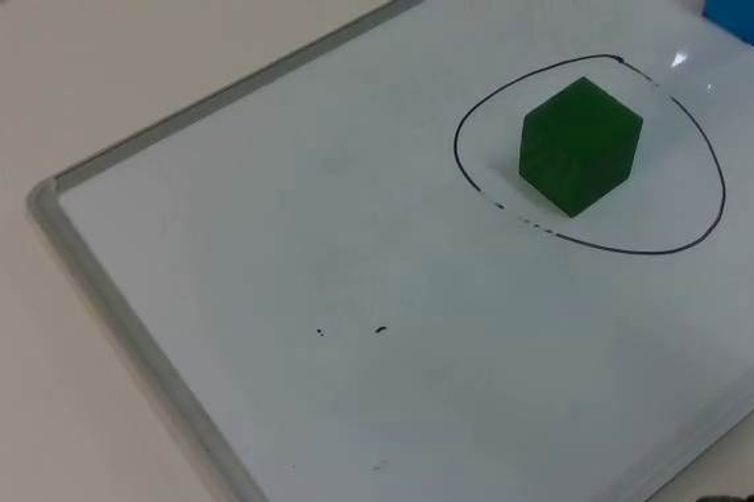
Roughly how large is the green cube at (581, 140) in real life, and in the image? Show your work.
Actual size ≈ 6.8 cm
Edge pixels: (540, 192), (615, 100)
Size in the image = √((615 - 540)² + (192 - 100)²) = 119 px
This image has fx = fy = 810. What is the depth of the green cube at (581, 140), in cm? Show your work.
Distance = focal length × actual size / size in the image = 810 × 6.8 / 119 = 46.3 cm
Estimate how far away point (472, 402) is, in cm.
43.3
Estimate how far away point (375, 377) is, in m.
0.443
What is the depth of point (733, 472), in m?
0.409
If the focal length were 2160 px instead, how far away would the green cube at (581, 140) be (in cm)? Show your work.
Distance = focal length × actual size / size in the image = 2160 × 6.8 / 119 = 123.4 cm
